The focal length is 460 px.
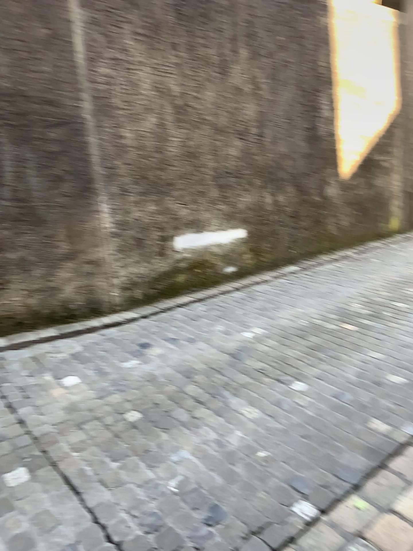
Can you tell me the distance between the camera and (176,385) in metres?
2.62

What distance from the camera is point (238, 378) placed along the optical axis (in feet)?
8.88

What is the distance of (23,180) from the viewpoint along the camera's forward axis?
10.1 ft

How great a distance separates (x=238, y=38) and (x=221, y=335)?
2.80 m

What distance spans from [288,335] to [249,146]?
6.86 feet

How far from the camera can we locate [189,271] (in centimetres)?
412

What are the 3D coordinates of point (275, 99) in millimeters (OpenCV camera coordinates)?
(702, -1806, 4734)

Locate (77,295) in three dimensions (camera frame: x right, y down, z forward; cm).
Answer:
(-97, 16, 341)

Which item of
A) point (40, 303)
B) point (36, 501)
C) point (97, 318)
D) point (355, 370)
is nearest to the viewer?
point (36, 501)

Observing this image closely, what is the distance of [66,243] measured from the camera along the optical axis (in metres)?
3.31

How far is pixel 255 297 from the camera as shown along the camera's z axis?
420cm

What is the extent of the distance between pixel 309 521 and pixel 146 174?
2751 millimetres

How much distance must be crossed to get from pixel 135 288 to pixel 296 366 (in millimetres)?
1502

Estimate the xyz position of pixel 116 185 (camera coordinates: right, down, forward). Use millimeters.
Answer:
(-695, -676, 3492)

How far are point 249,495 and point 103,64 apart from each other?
2953 millimetres

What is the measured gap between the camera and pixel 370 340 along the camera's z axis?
3266 mm

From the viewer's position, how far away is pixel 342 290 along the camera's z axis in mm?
4363

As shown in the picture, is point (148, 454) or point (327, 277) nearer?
point (148, 454)

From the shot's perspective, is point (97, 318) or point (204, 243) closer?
point (97, 318)

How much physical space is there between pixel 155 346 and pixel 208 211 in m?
1.59

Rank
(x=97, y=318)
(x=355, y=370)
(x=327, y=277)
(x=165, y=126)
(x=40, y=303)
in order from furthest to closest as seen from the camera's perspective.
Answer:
1. (x=327, y=277)
2. (x=165, y=126)
3. (x=97, y=318)
4. (x=40, y=303)
5. (x=355, y=370)

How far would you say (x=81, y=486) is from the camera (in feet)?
6.09

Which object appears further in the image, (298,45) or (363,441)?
(298,45)
